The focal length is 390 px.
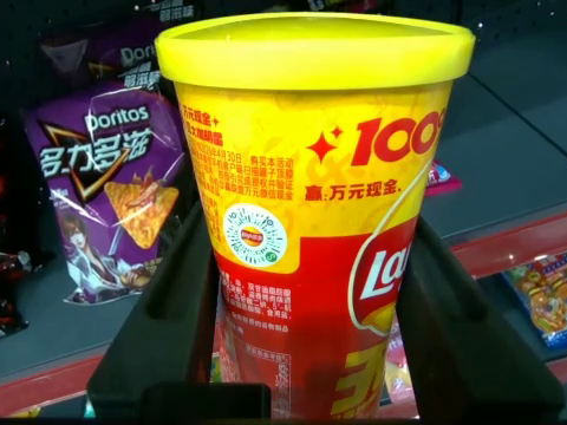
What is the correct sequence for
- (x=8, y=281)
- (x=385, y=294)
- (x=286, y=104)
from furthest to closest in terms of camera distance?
(x=8, y=281) → (x=385, y=294) → (x=286, y=104)

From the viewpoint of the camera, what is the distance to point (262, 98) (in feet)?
0.202

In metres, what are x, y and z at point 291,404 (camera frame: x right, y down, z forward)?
(0.002, 0.050, 0.100)

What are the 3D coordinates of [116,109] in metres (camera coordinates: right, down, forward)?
(-0.169, -0.105, 0.391)

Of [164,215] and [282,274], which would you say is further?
[164,215]

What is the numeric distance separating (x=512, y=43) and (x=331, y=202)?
58.9 centimetres

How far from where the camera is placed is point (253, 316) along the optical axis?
8.9cm

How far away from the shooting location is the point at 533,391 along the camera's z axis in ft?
0.210

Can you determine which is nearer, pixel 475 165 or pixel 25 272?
pixel 475 165

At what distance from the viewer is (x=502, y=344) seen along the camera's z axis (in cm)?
7.2

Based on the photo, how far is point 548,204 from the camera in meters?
0.351

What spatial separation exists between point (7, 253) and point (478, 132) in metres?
0.602

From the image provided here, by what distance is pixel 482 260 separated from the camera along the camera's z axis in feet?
1.151

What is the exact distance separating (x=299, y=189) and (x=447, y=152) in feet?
1.327

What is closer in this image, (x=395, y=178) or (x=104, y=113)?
(x=395, y=178)

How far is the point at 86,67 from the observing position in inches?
17.32

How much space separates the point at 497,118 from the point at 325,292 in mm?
448

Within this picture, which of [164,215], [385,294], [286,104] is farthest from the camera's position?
[164,215]

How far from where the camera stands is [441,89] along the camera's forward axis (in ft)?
0.221

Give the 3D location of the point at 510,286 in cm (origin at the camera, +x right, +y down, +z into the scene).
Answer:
(40.5, 13.1, 69.9)

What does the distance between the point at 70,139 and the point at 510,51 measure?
549 mm

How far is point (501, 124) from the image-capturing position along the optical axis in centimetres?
43.6

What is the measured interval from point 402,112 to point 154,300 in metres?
0.060
